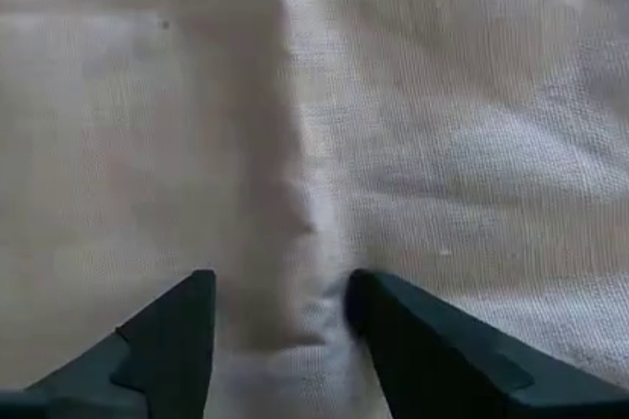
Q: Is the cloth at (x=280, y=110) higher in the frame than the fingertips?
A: Yes.
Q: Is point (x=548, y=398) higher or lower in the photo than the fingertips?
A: Lower.
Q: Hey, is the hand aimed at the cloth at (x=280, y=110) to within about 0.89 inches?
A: No
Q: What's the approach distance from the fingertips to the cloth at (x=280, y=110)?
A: Roughly 0.8 centimeters.
